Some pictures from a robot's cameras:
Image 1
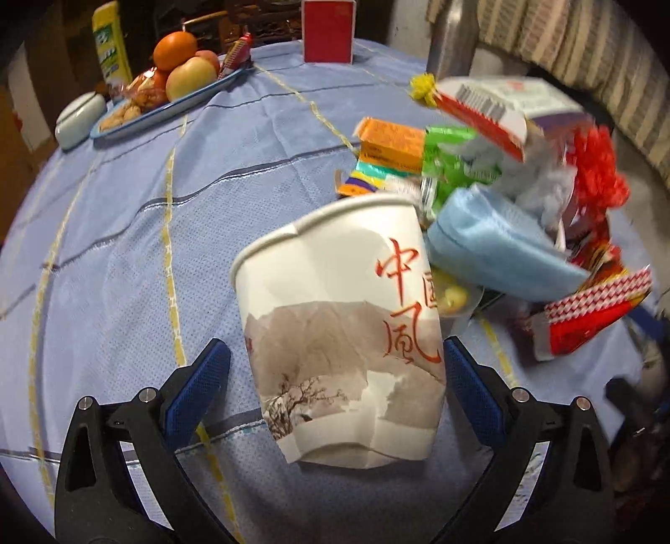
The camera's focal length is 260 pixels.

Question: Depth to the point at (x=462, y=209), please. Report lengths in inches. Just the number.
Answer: 3.3

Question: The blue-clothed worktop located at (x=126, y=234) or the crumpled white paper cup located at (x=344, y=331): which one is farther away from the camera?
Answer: blue-clothed worktop

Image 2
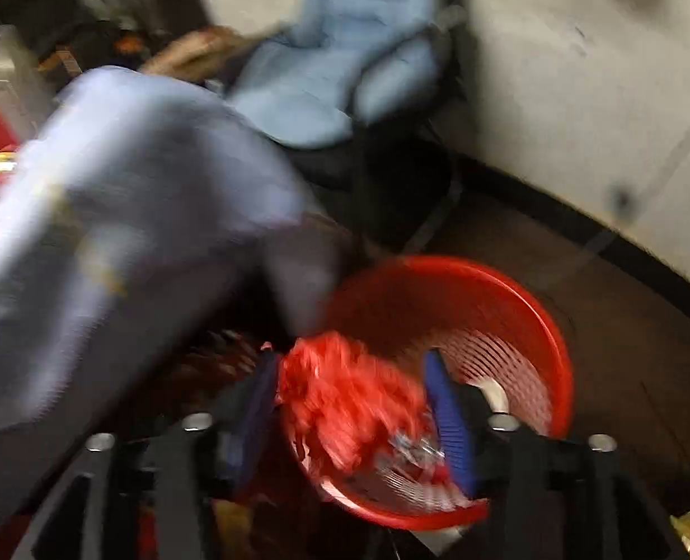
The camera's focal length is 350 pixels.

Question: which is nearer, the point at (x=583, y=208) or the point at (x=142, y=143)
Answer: point at (x=142, y=143)

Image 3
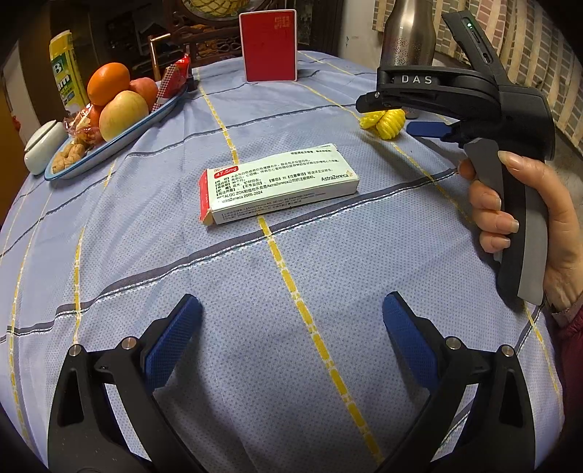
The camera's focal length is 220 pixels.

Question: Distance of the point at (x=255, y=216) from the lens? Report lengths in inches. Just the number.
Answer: 5.8

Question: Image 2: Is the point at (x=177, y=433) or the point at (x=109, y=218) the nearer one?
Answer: point at (x=177, y=433)

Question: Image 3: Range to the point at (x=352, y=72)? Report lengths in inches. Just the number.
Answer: 14.9

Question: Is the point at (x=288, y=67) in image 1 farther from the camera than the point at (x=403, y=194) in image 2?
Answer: No

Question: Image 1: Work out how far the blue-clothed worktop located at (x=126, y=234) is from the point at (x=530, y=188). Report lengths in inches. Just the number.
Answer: 10.0

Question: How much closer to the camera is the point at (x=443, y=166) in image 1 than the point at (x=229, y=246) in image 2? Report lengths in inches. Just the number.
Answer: 1.9

